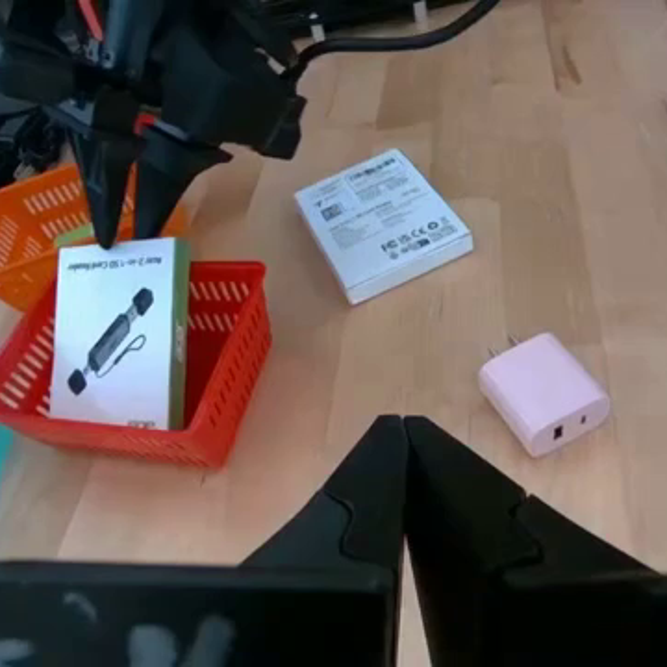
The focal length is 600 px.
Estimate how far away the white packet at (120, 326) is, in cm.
34.5
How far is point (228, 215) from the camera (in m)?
0.475
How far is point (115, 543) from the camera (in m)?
0.315
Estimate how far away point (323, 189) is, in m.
0.435
